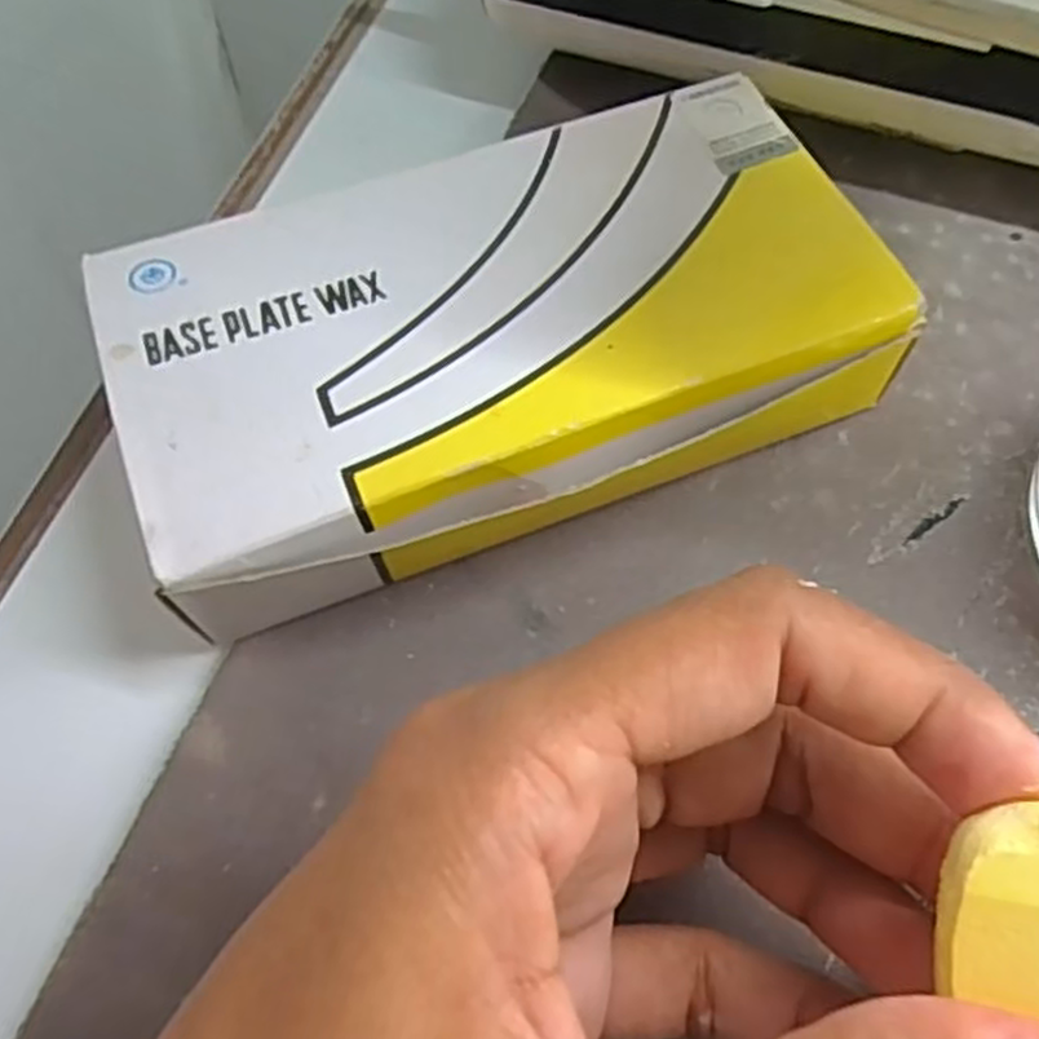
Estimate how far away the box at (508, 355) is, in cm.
19.3
